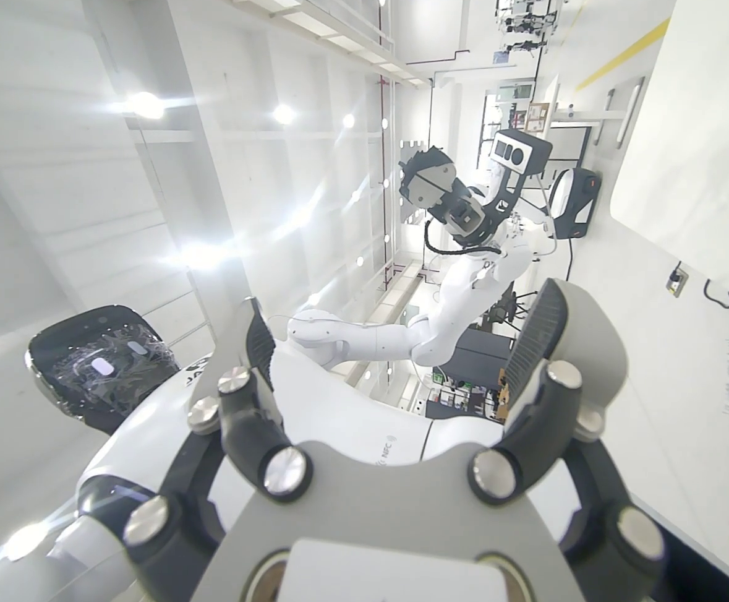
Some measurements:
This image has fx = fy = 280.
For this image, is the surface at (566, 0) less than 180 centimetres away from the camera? No.
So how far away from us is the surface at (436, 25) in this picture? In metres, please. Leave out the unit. 5.333
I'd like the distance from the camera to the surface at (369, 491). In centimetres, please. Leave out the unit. 6.1
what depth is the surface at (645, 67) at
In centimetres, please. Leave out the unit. 164.9
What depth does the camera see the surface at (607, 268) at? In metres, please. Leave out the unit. 1.935
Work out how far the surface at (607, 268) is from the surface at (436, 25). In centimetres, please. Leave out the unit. 668.3
